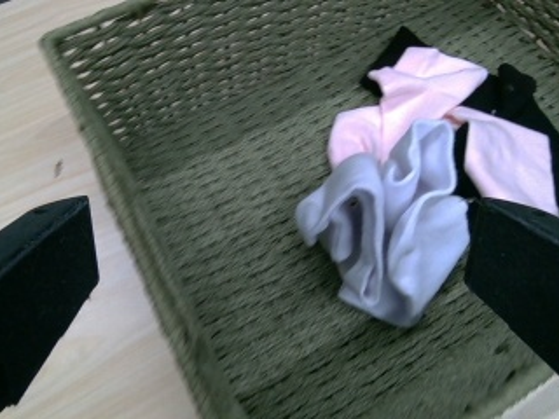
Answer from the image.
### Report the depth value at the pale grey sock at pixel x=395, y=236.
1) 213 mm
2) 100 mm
1

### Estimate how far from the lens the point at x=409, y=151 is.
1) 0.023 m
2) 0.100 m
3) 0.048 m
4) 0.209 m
4

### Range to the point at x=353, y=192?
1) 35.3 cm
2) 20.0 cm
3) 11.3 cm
2

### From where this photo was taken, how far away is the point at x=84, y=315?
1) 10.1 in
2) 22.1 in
1

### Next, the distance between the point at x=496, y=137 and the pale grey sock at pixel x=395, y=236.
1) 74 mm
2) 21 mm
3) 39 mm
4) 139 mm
4

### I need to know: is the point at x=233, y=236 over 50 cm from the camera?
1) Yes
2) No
2

